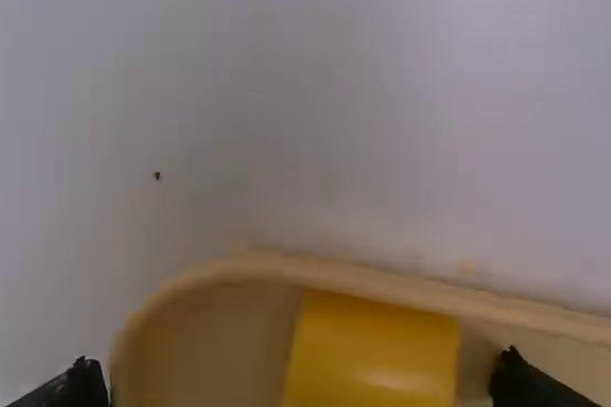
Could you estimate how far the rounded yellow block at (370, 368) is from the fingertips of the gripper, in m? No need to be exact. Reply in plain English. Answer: Estimated at 0.02 m.
